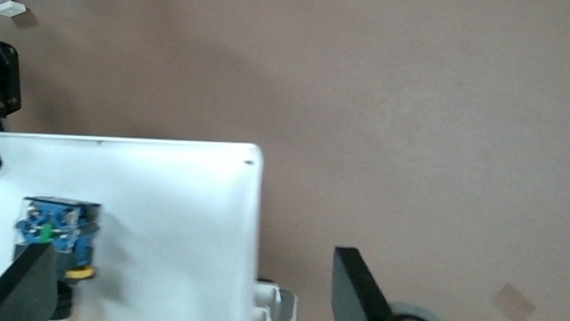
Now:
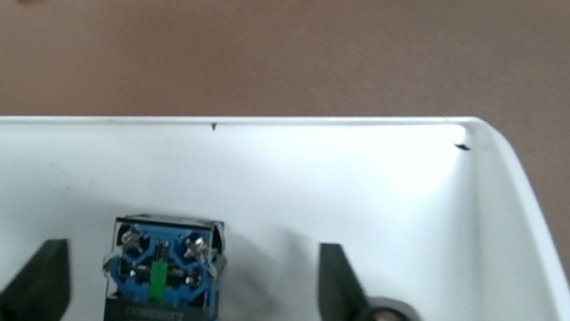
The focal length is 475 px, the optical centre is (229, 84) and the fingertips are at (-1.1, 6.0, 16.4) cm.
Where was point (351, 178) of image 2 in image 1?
[182, 178]
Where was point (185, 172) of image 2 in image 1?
[80, 169]
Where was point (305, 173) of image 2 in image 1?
[153, 174]
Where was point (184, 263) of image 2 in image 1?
[60, 225]
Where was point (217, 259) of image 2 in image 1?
[85, 225]
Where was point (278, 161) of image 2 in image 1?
[136, 165]
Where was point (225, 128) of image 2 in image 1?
[106, 144]
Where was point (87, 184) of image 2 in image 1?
[21, 176]
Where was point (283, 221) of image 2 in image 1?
[137, 206]
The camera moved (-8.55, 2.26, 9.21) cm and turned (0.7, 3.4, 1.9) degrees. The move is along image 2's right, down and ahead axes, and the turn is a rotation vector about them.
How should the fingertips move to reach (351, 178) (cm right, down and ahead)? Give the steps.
Match in image 1: (182, 178)
Lens distortion: small
Without the rotation = (182, 178) rotated by (-0.7, -3.4, -1.9) degrees = (156, 187)
Parallax in x = 156 − 351 = -195 px
Pixels from centre = 156 − 229 = -73 px
Depth = (focal length × move right − pixels from centre × move ahead) / parallax = (475 × (-8.55) − (-73) × 9.21) / (-195) = (-4061.25 − (-672.33)) / (-195) = -3388.92 / (-195) = 17.4 cm
Right of the camera = (x − centre x) × depth / focal length = (351 − 229) × 17.4 / 475 = 4.5 cm
Down from the camera = (y − centre y) × depth / focal length = (178 − 84) × 17.4 / 475 = 3.4 cm
Offset = (right, down, depth) − fingertips = (4.5, 3.4, 17.4) − (-1.1, 6.0, 16.4) = (5.6, -2.6, 1.0) cm
Between the fingers? no
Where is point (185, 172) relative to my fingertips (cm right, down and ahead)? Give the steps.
Match in image 1: (80, 169)
Lens distortion: small
Without the rotation = (80, 169) rotated by (-0.7, -3.4, -1.9) degrees = (51, 182)
Parallax in x = 51 − 185 = -134 px
Pixels from centre = 51 − 229 = -178 px
Depth = (focal length × move right − pixels from centre × move ahead) / parallax = (475 × (-8.55) − (-178) × 9.21) / (-134) = (-4061.25 − (-1639.38)) / (-134) = -2421.87 / (-134) = 18.1 cm
Right of the camera = (x − centre x) × depth / focal length = (185 − 229) × 18.1 / 475 = -1.7 cm
Down from the camera = (y − centre y) × depth / focal length = (172 − 84) × 18.1 / 475 = 3.4 cm
Offset = (right, down, depth) − fingertips = (-1.7, 3.4, 18.1) − (-1.1, 6.0, 16.4) = (-0.6, -2.6, 1.7) cm
Between the fingers? no
